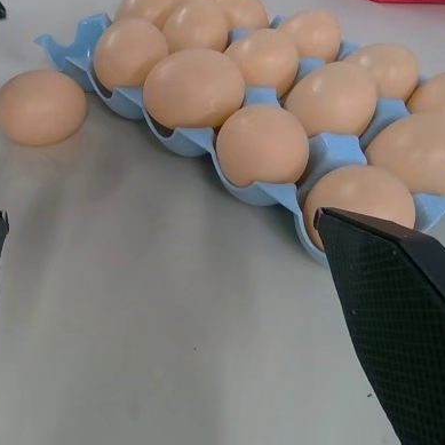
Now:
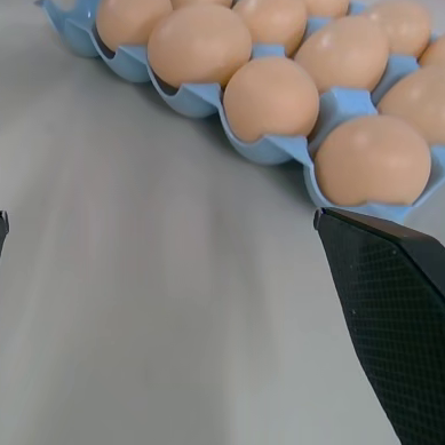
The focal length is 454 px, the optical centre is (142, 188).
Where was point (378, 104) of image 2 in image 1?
[366, 149]
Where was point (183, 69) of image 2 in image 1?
[177, 114]
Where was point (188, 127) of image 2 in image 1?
[183, 166]
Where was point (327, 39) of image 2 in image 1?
[318, 84]
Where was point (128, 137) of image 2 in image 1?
[124, 177]
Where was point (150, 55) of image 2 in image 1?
[145, 99]
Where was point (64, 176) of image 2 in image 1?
[61, 217]
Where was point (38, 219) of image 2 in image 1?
[35, 261]
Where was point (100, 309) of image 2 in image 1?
[93, 355]
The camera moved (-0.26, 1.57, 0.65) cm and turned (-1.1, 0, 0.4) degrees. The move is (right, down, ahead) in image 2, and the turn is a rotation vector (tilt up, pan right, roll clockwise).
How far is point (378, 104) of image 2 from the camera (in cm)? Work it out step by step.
Same point in image 1: (366, 149)
Lens distortion: small
Without the rotation = (366, 149) rotated by (1.1, 0, -0.4) degrees = (366, 139)
Parallax in y = 139 - 104 = 35 px
Pixels from centre = 139 - 188 = -49 px
Depth = (focal length * move down - pixels from centre * move ahead) / parallax = (454 * 1.57 - (-49) * 0.65) / 35 = (712.78 - (-31.85)) / 35 = 744.63 / 35 = 21.3 cm
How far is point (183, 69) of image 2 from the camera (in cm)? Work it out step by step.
Same point in image 1: (177, 114)
Lens distortion: small
Without the rotation = (177, 114) rotated by (1.1, 0, -0.4) degrees = (177, 105)
Parallax in y = 105 - 69 = 36 px
Pixels from centre = 105 - 188 = -83 px
Depth = (focal length * move down - pixels from centre * move ahead) / parallax = (454 * 1.57 - (-83) * 0.65) / 36 = (712.78 - (-53.95)) / 36 = 766.73 / 36 = 21.3 cm
